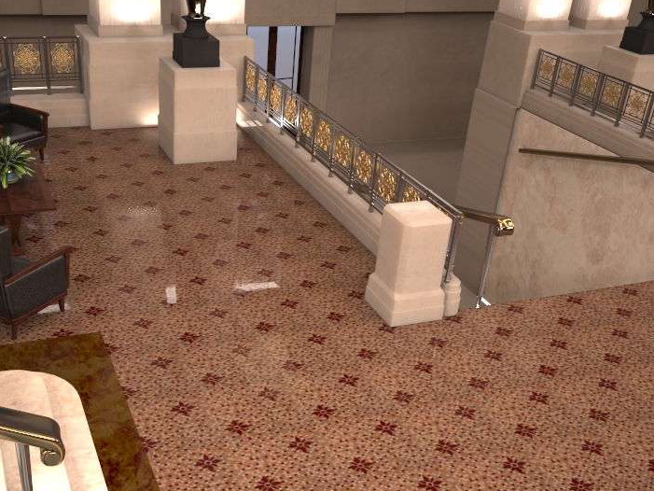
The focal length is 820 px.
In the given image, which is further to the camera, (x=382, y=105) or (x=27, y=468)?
(x=382, y=105)

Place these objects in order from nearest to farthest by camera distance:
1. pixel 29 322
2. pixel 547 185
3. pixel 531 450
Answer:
pixel 531 450 → pixel 29 322 → pixel 547 185

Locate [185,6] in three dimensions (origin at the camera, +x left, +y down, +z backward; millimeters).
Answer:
(1671, -2777, -9996)

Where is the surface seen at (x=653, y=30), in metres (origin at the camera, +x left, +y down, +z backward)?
(-4.11, -2.67, -11.07)

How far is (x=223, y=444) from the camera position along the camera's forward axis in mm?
4673

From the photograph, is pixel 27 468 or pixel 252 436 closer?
pixel 27 468

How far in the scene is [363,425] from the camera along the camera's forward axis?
4.97 meters

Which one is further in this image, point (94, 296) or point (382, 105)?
point (382, 105)

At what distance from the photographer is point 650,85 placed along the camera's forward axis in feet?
36.5

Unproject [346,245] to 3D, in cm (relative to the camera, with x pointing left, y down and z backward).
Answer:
(-17, 0, -736)

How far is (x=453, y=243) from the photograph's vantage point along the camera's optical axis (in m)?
6.13

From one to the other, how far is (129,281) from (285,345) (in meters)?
1.49

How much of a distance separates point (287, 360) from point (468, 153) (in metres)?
8.26

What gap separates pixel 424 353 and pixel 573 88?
656 cm

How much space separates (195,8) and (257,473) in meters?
5.57

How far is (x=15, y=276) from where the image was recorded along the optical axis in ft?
17.4

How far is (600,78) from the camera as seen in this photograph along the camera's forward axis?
10754mm

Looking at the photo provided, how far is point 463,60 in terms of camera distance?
20.0 m

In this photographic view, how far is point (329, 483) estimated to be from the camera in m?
4.46

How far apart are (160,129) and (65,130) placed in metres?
1.24

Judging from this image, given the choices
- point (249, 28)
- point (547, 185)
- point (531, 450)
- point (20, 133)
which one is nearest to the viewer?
point (531, 450)

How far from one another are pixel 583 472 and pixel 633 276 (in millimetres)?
6007

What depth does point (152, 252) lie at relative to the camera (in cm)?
690
